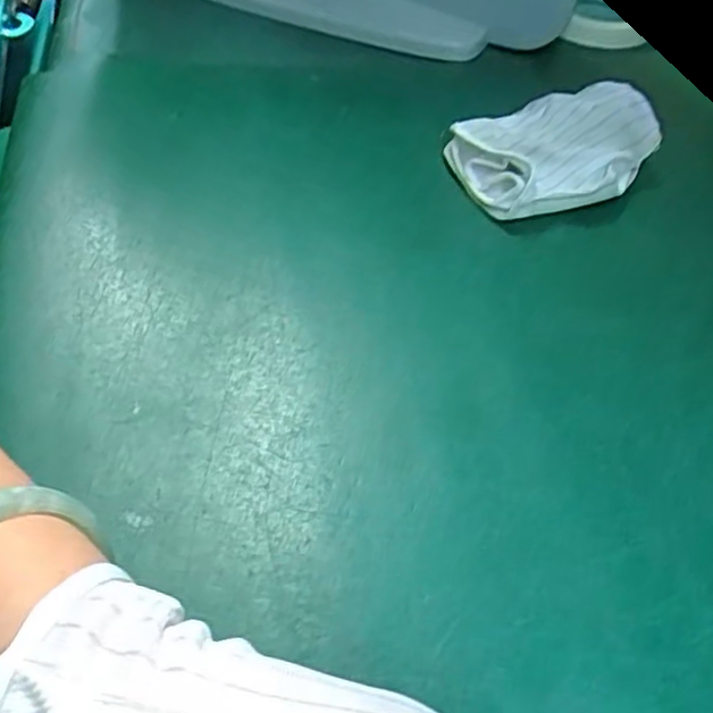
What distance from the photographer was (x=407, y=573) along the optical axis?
0.28 meters

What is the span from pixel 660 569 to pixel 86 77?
41.5 centimetres

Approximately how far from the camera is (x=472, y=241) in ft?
1.35

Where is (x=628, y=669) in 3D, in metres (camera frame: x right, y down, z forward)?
(0.095, 0.109, 0.259)

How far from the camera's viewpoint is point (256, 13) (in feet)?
1.81

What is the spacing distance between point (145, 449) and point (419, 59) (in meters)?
0.36

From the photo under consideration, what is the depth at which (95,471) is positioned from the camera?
29.7cm

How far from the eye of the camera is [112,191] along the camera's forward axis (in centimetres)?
42.4

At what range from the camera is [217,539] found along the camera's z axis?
28.2cm

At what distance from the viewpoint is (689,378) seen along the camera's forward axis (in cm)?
35.6

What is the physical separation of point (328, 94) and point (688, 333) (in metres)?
0.28

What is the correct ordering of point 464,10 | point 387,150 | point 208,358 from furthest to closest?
point 464,10, point 387,150, point 208,358

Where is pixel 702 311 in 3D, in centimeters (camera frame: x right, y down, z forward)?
(17.8, -2.3, 38.2)

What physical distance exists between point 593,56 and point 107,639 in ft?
1.74

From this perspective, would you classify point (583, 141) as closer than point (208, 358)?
No

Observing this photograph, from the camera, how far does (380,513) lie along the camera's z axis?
29.5 cm

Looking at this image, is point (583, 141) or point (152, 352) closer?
point (152, 352)

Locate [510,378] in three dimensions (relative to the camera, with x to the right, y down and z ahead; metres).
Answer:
(0.070, 0.010, 0.341)

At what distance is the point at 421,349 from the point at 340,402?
5.3cm

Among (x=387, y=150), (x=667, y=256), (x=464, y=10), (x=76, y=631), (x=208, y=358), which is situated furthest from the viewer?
(x=464, y=10)

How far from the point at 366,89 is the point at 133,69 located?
0.15 metres

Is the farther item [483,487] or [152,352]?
[152,352]

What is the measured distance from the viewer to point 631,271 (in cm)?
40.0
